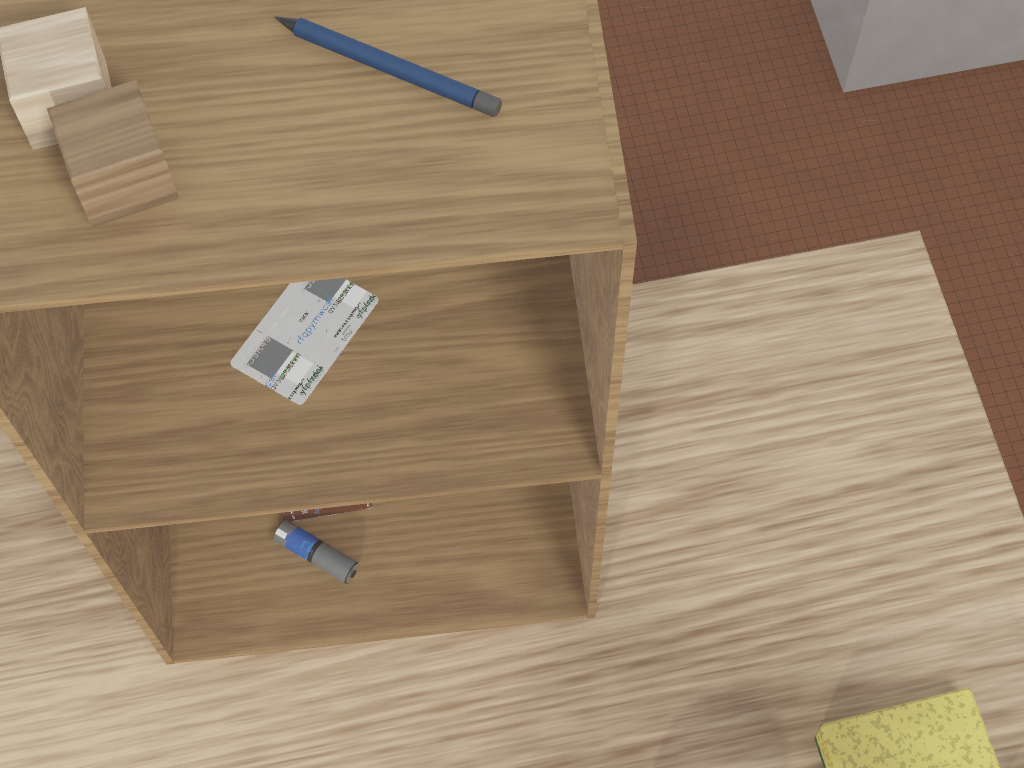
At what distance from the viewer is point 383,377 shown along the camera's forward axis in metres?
1.023

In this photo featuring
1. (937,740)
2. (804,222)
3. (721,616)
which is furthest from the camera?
(804,222)

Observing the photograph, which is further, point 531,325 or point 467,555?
point 467,555

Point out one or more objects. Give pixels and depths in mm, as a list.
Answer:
- battery (316,551): 1242 mm
- card (304,335): 1035 mm

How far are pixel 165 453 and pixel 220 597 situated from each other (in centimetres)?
27.0

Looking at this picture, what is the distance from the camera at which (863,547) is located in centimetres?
126.5

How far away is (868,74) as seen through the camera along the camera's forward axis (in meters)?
2.292

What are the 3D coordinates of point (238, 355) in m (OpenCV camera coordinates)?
(-0.167, -0.017, 1.030)

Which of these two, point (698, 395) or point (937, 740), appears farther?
point (698, 395)

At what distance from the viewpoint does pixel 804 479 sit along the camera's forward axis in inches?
50.74

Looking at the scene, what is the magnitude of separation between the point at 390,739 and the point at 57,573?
283 millimetres

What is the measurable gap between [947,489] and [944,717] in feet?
0.622

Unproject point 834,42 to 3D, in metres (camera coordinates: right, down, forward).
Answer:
(0.443, -0.469, 2.315)

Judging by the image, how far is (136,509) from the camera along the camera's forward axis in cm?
98.8

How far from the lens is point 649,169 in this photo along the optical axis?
89.49 inches

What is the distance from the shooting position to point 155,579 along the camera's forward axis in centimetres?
119.1

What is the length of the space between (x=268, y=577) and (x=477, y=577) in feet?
0.510

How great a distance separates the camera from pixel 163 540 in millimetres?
1239
